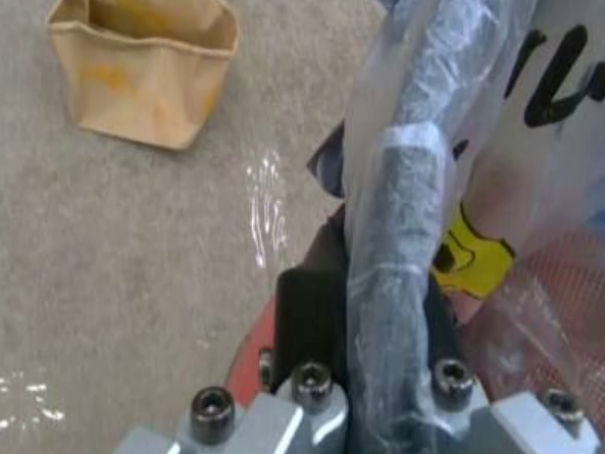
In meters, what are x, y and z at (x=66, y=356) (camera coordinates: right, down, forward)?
(-0.197, 0.081, 0.412)

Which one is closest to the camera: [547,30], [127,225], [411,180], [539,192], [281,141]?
[411,180]

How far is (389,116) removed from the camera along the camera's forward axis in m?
0.109

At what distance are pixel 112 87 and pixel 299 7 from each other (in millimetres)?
256

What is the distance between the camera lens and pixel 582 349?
0.230 m

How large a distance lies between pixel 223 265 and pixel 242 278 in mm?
20

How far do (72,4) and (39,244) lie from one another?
16.5 cm

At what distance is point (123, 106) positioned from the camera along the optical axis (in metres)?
0.488

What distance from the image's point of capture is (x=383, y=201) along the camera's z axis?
0.103 m

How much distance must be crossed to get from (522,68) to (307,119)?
0.436 m

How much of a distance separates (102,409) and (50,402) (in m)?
0.040

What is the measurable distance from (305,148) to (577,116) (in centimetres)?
41.3

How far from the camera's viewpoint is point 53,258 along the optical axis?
0.437 m

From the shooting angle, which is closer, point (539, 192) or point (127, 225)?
point (539, 192)

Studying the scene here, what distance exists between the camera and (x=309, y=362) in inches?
3.96

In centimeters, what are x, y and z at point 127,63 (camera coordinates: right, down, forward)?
(-16.7, -11.6, 48.1)

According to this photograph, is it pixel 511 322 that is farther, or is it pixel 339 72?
pixel 339 72

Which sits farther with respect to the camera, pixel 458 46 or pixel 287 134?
pixel 287 134

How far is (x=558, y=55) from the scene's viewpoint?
14.1 cm

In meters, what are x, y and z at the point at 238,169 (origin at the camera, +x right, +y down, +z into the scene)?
(-0.067, -0.044, 0.522)

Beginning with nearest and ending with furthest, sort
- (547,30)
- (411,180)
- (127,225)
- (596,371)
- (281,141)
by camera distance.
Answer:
(411,180), (547,30), (596,371), (127,225), (281,141)

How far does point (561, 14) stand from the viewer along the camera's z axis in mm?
135

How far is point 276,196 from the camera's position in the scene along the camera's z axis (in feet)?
1.725
